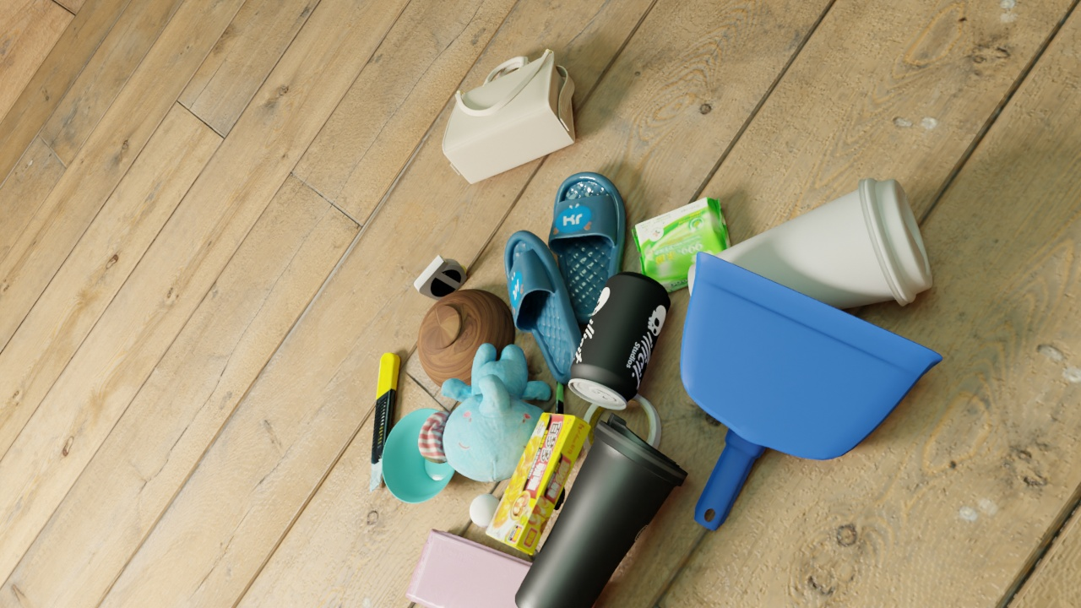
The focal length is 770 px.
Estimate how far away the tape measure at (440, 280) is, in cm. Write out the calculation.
Opposite edges: (456, 261), (424, 296)
True size across the line of sight ≈ 6.6 cm
Apparent size = √((456 - 424)² + (296 - 261)²) = 47 px
Distance from the camera = focal length × true size / apparent size = 770 × 6.6 / 47 = 108.1 cm
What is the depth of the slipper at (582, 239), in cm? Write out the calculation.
Opposite edges: (600, 174), (579, 325)
True size across the line of sight ≈ 19.5 cm
Apparent size = √((600 - 579)² + (325 - 174)²) = 152 px
Distance from the camera = focal length × true size / apparent size = 770 × 19.5 / 152 = 98.8 cm
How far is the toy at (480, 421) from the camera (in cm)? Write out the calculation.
Opposite edges: (518, 346), (456, 472)
True size across the line of sight ≈ 17.0 cm
Apparent size = √((518 - 456)² + (472 - 346)²) = 140 px
Distance from the camera = focal length × true size / apparent size = 770 × 17.0 / 140 = 93.5 cm
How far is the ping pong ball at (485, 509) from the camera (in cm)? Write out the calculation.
Opposite edges: (491, 494), (476, 525)
True size across the line of sight ≈ 4.2 cm
Apparent size = √((491 - 476)² + (525 - 494)²) = 34 px
Distance from the camera = focal length × true size / apparent size = 770 × 4.2 / 34 = 95.1 cm
